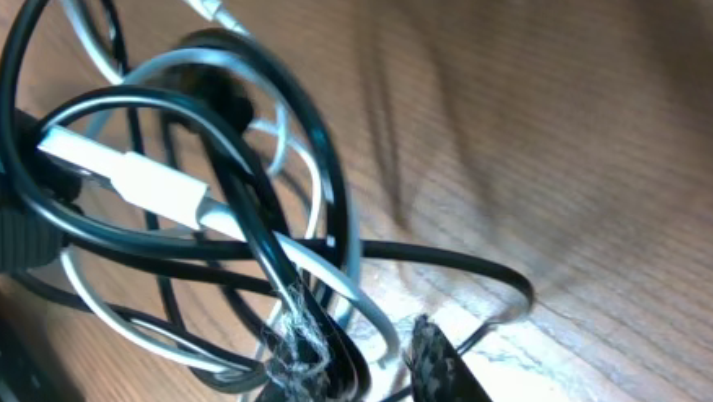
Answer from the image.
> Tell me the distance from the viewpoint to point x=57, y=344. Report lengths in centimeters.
In camera coordinates, point x=57, y=344 has a depth of 37.3 centimeters.
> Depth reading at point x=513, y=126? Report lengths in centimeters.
The camera is separated from point x=513, y=126 by 21.5 centimeters.
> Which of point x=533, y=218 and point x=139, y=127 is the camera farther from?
Seen from the camera, of point x=533, y=218 and point x=139, y=127 the further one is point x=139, y=127.
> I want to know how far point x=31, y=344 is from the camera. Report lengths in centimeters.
The distance between the lens and point x=31, y=344 is 39.0 centimeters.
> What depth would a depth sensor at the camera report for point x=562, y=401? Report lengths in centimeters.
The estimated depth of point x=562, y=401 from the camera is 19.8 centimeters.
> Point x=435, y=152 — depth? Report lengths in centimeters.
Point x=435, y=152 appears at a camera distance of 23.2 centimeters.
